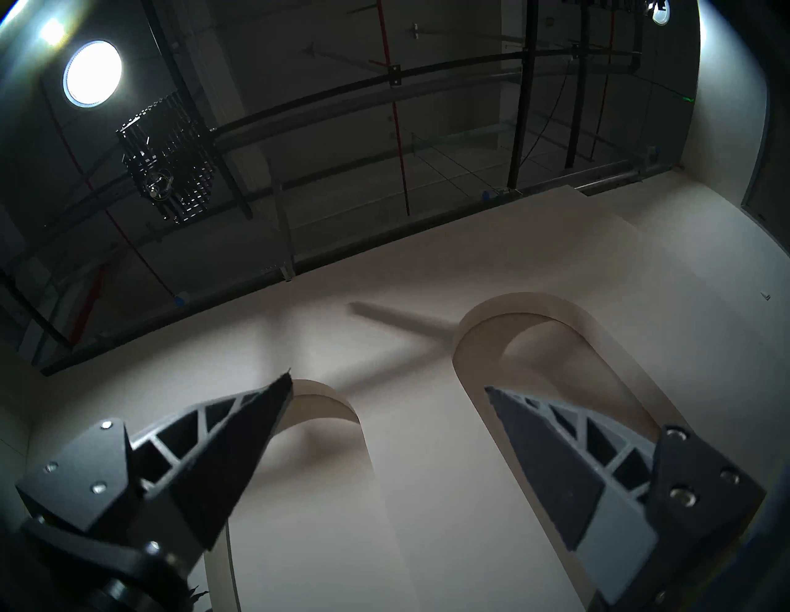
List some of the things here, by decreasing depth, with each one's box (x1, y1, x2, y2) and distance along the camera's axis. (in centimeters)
black metal pipe: [267, 159, 295, 280], 244.0 cm
black metal pipe: [565, 0, 590, 169], 145.4 cm
black metal pipe: [507, 0, 538, 189], 138.1 cm
black chandelier: [116, 92, 214, 223], 68.4 cm

